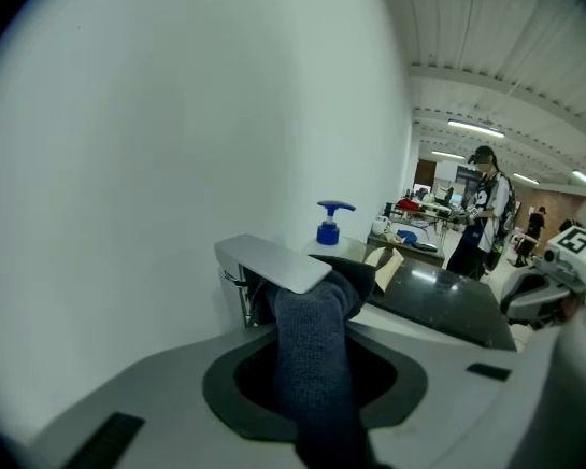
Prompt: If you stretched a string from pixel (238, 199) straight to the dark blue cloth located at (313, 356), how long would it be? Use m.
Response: 0.191 metres

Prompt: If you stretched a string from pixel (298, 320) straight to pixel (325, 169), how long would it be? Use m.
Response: 0.348 metres

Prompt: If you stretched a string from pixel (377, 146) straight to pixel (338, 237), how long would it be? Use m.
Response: 0.716 metres

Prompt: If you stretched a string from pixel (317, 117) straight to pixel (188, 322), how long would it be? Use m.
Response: 0.403 metres

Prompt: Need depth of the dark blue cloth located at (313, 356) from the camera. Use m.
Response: 0.059 metres

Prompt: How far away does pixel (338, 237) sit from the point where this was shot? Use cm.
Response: 21.2 centimetres

